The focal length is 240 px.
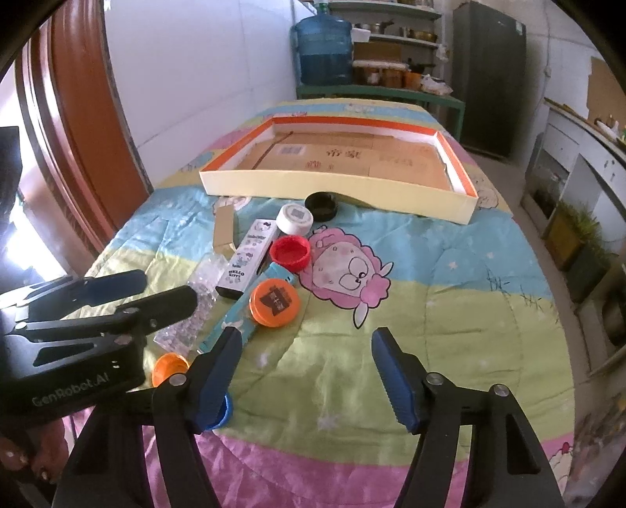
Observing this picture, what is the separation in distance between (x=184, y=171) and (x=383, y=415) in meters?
0.403

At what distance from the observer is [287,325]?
0.150m

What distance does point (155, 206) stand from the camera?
26.8cm

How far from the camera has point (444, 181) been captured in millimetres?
251

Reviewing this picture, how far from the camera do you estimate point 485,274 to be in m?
0.162

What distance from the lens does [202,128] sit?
0.385 m

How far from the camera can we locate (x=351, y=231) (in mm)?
202

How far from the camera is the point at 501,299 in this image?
5.72 inches

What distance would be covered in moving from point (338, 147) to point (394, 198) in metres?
0.153

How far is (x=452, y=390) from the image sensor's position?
0.064m

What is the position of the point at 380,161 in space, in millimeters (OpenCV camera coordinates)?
(93, -136, 281)

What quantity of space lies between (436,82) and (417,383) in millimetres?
1274

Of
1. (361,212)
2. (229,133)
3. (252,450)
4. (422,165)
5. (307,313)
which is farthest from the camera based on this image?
(229,133)

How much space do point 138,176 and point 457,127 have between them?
1.252 metres

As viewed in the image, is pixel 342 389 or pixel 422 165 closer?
pixel 342 389

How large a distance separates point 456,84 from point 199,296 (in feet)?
7.798

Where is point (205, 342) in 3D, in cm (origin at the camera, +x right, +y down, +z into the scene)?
(-6.4, 4.6, 13.4)

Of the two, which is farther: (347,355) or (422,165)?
(422,165)

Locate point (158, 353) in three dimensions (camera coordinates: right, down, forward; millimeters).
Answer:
(-105, 60, 138)

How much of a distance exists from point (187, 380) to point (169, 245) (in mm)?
184

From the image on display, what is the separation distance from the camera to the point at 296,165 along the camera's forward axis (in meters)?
0.289

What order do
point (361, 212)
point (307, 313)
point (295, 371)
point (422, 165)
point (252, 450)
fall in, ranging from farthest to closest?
point (422, 165)
point (361, 212)
point (307, 313)
point (295, 371)
point (252, 450)

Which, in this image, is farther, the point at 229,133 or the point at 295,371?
the point at 229,133
